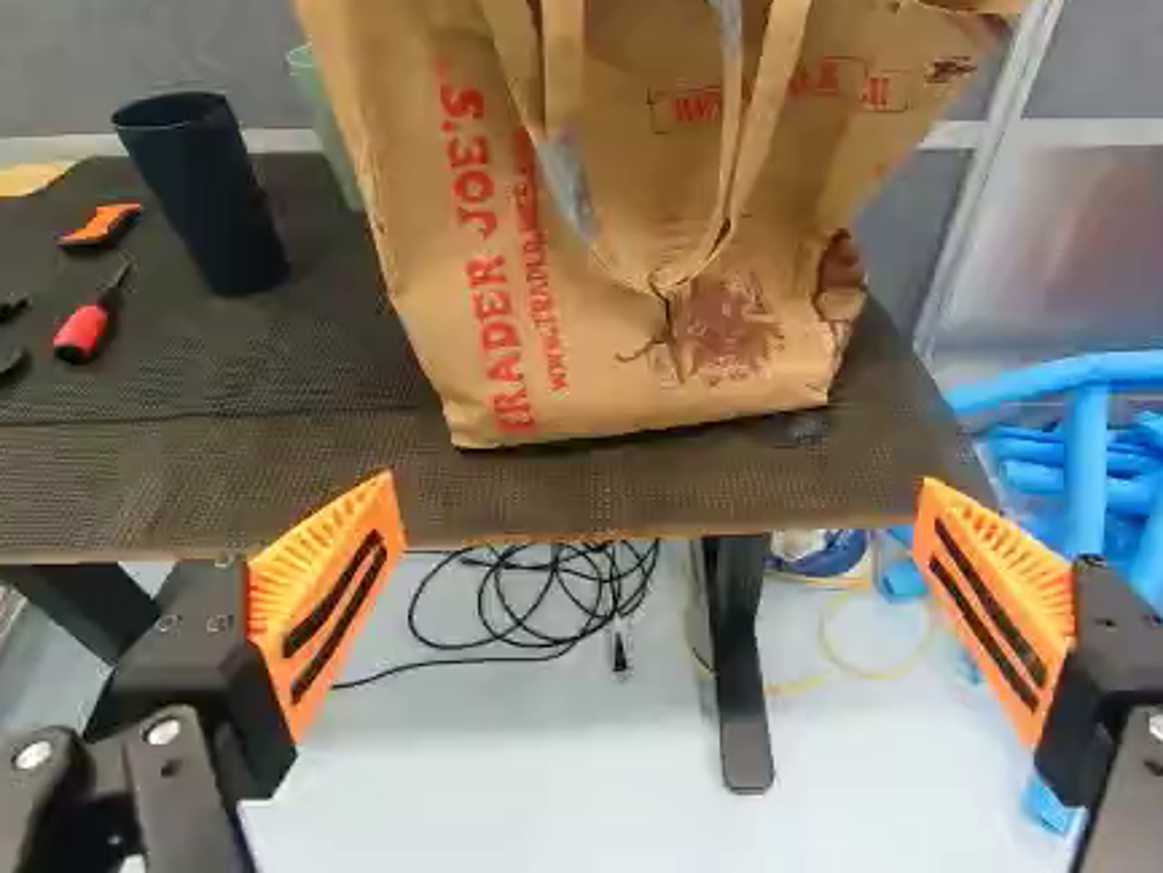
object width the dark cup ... 8 cm
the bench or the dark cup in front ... The bench
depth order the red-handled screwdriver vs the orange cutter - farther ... The orange cutter
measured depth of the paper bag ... 41 cm
